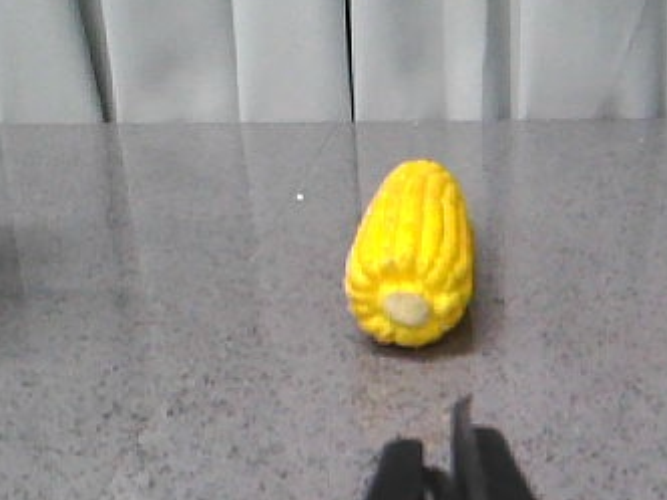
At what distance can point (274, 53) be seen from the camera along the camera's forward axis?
773mm

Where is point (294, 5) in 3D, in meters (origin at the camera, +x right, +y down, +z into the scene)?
(-0.029, -0.186, 0.756)

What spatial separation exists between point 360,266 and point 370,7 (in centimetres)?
41.1

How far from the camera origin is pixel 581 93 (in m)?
0.75

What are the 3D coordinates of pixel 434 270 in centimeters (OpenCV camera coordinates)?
(3.9, 0.8, 37.8)

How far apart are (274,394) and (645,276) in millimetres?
193

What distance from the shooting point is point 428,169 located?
493 millimetres

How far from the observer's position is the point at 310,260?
50.0cm

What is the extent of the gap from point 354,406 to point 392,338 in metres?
0.04

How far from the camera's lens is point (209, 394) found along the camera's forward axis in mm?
372

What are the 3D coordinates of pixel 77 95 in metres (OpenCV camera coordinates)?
(-0.201, -0.122, 0.807)

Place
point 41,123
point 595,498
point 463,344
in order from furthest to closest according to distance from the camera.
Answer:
point 41,123
point 463,344
point 595,498

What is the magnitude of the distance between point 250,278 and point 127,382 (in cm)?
10.9

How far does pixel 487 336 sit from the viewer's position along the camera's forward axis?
1.319 feet

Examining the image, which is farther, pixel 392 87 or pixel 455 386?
pixel 392 87

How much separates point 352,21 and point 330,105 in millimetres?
69

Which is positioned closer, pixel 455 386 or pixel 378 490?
pixel 378 490

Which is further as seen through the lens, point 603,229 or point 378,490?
point 603,229

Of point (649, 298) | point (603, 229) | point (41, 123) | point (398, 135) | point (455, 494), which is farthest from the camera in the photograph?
point (41, 123)

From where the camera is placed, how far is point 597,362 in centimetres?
37.5

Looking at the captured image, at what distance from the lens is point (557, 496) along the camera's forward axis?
296 millimetres

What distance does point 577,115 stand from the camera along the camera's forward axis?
2.491 feet

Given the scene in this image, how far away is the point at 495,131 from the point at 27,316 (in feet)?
1.30
